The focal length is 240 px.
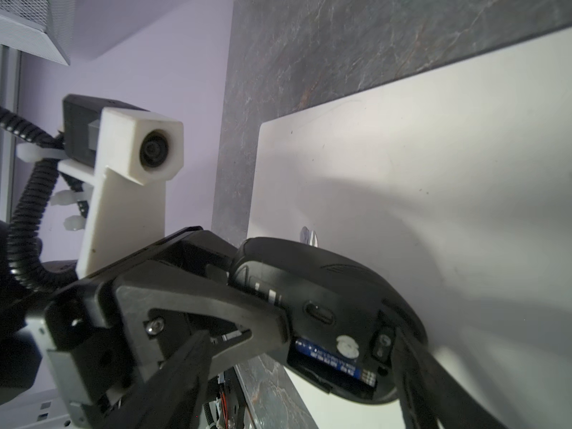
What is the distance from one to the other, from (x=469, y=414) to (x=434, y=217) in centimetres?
6.6

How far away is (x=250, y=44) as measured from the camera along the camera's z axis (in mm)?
419

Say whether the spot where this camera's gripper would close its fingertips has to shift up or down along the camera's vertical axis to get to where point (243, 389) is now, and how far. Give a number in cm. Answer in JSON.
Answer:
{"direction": "down", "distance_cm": 17.1}

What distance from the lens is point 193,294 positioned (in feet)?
0.360

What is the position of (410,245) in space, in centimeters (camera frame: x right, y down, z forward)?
(6.0, 1.4, 11.2)

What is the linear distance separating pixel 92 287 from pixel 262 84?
318 mm

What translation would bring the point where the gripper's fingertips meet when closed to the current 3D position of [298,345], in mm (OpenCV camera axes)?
(0, 7, 14)

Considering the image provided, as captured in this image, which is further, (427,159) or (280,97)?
(280,97)

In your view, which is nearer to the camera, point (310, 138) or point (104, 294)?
point (104, 294)

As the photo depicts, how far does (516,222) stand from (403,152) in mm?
54

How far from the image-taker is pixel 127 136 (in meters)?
0.104

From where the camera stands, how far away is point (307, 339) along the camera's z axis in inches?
4.21

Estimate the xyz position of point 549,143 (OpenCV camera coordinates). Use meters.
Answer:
(0.086, -0.022, 0.073)

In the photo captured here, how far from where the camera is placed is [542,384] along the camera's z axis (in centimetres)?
7.3

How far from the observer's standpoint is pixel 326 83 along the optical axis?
7.93 inches

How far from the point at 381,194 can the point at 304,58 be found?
18.0cm

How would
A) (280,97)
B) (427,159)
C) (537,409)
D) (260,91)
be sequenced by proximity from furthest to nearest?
1. (260,91)
2. (280,97)
3. (427,159)
4. (537,409)

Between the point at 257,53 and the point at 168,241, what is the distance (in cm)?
34.1

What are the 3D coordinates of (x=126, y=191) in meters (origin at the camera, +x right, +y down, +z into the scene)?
(-0.078, -0.011, 0.123)

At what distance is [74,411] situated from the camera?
11.3 centimetres

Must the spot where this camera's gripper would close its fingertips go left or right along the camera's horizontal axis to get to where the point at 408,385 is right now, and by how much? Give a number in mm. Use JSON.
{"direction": "right", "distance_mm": 37}

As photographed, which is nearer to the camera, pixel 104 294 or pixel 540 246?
pixel 540 246

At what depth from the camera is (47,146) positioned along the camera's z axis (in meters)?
0.122

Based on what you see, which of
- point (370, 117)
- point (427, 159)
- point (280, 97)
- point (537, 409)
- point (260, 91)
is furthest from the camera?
point (260, 91)

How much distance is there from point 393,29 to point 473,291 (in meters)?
0.144

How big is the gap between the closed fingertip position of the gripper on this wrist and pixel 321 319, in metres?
0.012

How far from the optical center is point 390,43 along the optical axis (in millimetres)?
143
